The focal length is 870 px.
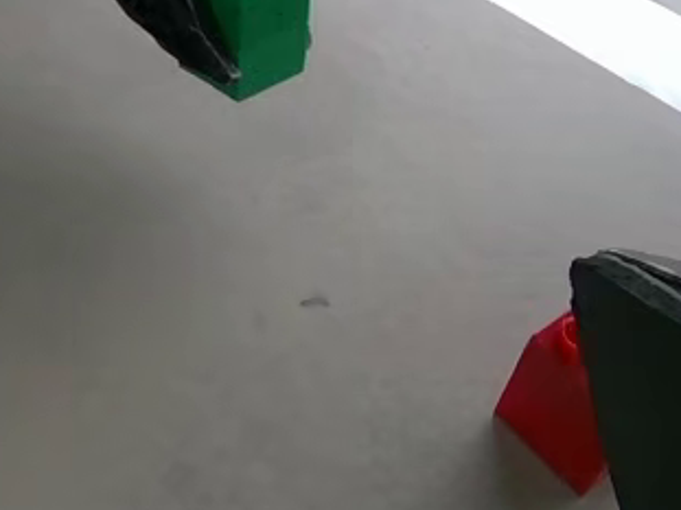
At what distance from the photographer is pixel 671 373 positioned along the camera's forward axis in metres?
0.09

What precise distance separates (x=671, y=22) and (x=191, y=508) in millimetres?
287

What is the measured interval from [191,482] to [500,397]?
3.34 inches

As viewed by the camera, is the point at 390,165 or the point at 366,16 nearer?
the point at 390,165

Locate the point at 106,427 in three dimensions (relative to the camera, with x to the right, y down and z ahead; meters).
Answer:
(-0.062, 0.046, 0.225)

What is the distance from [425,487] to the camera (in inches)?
8.96

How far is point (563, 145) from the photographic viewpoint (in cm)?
32.0

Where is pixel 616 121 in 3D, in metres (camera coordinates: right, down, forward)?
(0.100, -0.050, 0.331)

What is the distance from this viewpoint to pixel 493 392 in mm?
248

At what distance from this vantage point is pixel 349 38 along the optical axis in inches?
13.75

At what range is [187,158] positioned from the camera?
291 mm

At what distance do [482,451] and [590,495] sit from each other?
27mm

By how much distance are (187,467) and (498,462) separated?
0.264 feet

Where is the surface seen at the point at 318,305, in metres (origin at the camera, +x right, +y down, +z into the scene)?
(-0.007, 0.015, 0.260)

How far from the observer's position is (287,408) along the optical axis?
0.777ft

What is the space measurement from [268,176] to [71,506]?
0.421ft

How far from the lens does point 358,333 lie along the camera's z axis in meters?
0.26

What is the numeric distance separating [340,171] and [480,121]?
61 mm

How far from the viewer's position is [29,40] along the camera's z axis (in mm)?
324
